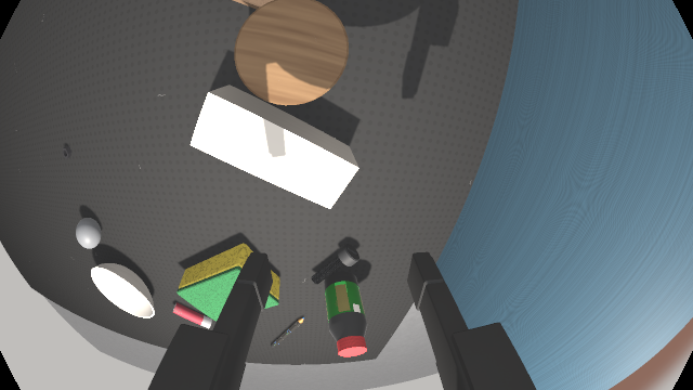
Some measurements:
- Compute the depth of the spot at 296,190 in camera coordinates. Use a full sentence.
- The spot at 296,190 is at a depth of 6.3 inches.
- Check if the battery near 192,315 is closer to camera than the block near 273,145. Write 1 for yes and 0 for no.
- 0
- Distance from camera: which is greater, the ball near 88,233 or the pencil near 287,332? Use a full sentence.
- Between the ball near 88,233 and the pencil near 287,332, the more distant from the lens is the pencil.
- depth of the bottle near 345,313
Use a full sentence.
- In this image, the depth of the bottle near 345,313 is roughly 8.9 inches.
- How far is the bolt near 343,258 from where the picture was taken? Use a full sentence.
- The bolt near 343,258 sits 9.3 inches from the camera.
- Please determine how far apart the bolt near 343,258 and the cylinder near 291,51 are. Use a full sentence.
- A straight line from the bolt near 343,258 to the cylinder near 291,51 would be 7.6 inches long.
